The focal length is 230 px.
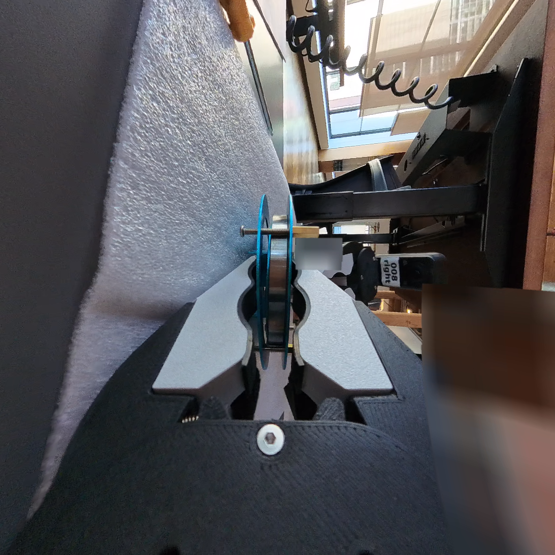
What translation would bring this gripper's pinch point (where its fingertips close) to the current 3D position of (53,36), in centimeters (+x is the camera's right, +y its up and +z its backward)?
(-5.6, 4.7, 9.4)

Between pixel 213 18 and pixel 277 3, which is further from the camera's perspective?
pixel 277 3

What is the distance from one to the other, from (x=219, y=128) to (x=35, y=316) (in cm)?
12.5

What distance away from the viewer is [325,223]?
2.939 feet

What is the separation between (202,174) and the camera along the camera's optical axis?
119 mm

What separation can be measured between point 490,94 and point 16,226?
0.95m

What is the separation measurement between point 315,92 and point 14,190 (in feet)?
19.29

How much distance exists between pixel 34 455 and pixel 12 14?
102 mm

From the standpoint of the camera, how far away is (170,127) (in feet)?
0.32

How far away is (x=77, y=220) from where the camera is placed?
65mm

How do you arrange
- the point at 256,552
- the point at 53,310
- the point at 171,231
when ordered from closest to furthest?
the point at 256,552, the point at 53,310, the point at 171,231

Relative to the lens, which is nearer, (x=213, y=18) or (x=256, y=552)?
(x=256, y=552)

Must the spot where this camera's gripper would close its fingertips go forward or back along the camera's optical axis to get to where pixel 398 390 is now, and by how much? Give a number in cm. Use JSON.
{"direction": "back", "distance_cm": 8.9}

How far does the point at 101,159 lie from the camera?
71 millimetres

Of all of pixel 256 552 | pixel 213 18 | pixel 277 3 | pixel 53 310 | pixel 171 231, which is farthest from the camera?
pixel 277 3

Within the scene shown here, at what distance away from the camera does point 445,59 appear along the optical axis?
379.5 centimetres

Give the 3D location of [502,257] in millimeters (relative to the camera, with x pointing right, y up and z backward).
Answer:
(509, 45, -527)

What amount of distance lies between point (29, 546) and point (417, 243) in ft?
4.46

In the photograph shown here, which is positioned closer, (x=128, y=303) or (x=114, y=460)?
(x=114, y=460)

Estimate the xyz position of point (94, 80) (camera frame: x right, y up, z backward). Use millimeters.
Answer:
(-54, 58, -68)

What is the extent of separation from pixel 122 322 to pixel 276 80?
298 millimetres

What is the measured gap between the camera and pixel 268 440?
2.07 inches

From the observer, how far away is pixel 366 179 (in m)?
1.09

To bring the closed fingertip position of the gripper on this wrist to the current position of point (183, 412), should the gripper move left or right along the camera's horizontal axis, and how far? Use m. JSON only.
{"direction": "left", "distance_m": 0.023}

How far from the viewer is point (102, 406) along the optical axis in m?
0.06

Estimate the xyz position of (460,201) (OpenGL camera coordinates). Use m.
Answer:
(0.445, 0.186, -0.566)

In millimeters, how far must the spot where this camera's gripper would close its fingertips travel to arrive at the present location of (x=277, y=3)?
290
